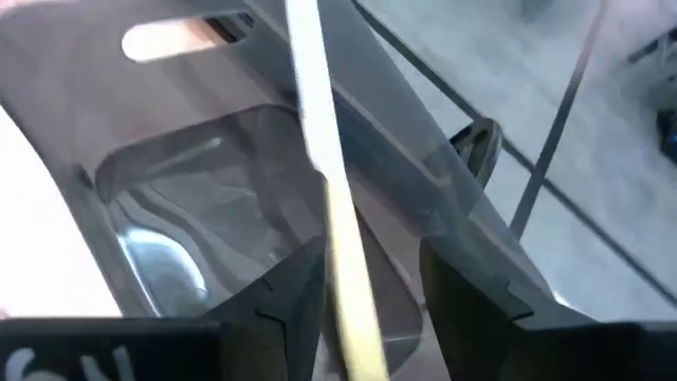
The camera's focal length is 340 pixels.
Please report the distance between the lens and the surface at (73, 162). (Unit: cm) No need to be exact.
16 cm.

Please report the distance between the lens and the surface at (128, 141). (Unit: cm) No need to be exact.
18 cm.

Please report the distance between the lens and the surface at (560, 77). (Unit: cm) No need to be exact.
216 cm.

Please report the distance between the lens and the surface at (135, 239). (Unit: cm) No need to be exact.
16 cm.

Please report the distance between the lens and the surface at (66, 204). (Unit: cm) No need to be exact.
16 cm.

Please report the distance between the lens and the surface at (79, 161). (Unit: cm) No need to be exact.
17 cm.

